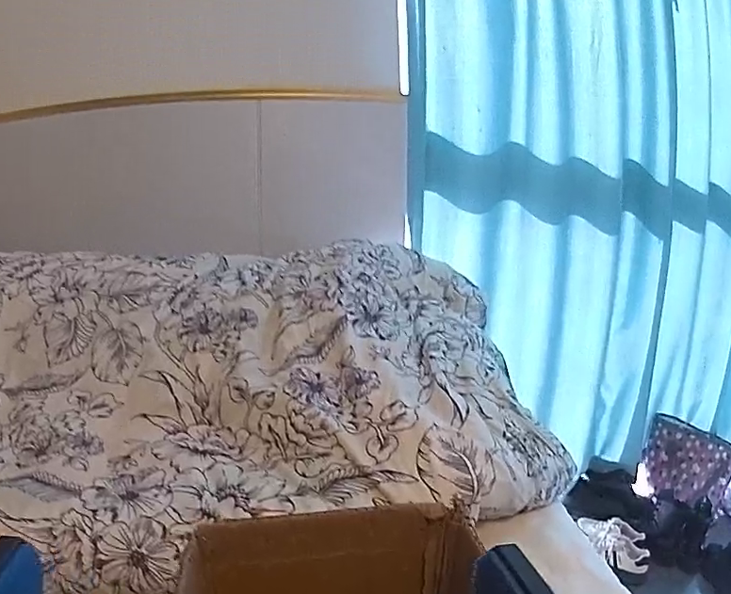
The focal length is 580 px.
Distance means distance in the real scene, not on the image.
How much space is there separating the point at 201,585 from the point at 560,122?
140.0 cm

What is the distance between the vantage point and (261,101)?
1.23 m

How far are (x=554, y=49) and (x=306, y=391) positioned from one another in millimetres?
1196

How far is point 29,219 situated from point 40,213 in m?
0.03

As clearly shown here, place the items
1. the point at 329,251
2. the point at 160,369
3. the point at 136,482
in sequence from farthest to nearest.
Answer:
the point at 329,251, the point at 160,369, the point at 136,482

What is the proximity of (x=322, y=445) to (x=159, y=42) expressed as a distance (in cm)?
100.1

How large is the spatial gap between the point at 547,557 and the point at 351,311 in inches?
15.83

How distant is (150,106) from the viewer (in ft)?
3.89

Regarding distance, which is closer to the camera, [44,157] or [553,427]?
[44,157]

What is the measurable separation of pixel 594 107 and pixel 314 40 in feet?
2.49

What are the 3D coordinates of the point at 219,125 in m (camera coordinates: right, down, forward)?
(-0.307, -0.386, 1.226)

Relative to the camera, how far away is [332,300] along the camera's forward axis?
2.590 ft

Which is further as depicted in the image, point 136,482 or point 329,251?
point 329,251

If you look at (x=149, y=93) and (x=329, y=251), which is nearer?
(x=329, y=251)

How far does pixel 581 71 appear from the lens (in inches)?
55.69

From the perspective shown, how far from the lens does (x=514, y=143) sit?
1.45 meters

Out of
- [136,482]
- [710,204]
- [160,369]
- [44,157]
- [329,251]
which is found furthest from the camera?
[710,204]

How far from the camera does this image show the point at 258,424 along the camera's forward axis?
662 mm

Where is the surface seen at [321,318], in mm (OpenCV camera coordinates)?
(-58, 29, 771)

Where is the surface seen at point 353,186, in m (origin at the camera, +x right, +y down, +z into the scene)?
(-0.022, -0.251, 1.315)

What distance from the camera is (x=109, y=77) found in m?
1.16

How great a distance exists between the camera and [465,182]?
1.44 meters

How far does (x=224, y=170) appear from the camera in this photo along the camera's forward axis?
1249 mm
